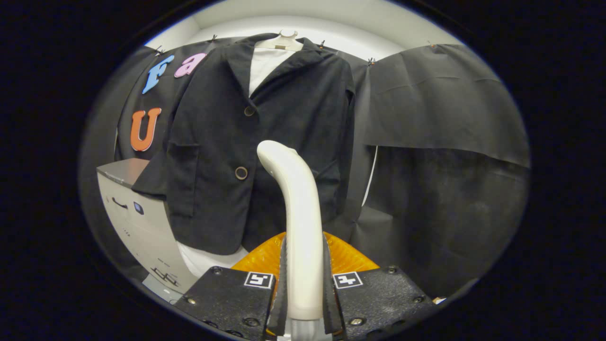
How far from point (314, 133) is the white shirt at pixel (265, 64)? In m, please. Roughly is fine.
approx. 0.22 meters
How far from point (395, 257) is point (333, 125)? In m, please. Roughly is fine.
approx. 0.81 meters
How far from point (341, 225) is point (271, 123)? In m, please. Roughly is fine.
approx. 0.85 meters
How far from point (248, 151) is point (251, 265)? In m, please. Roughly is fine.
approx. 0.20 meters
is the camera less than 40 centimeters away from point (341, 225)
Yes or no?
no
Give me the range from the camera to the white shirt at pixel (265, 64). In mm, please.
approx. 244 millimeters
